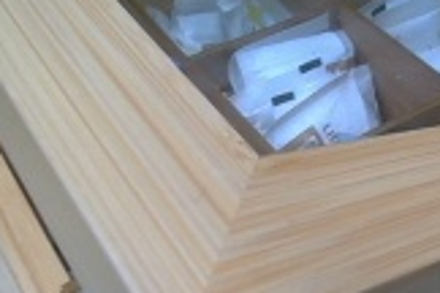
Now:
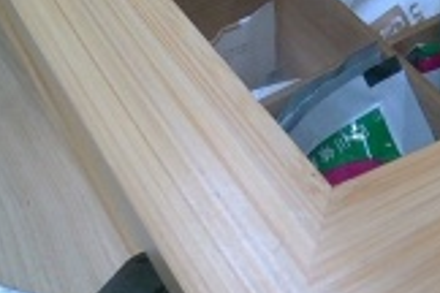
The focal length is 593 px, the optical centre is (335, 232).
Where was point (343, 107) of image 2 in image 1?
hidden
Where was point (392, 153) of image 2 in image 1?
hidden
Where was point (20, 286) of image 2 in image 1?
out of view
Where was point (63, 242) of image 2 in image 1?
out of view
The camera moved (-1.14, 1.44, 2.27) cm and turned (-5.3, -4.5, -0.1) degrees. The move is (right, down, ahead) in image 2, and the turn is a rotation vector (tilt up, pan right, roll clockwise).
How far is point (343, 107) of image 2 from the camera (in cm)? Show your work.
In image 1: hidden, so can't triangulate
Estimated depth ~ 14.7 cm
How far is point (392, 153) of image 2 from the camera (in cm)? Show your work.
In image 1: hidden, so can't triangulate
Estimated depth ~ 15.0 cm
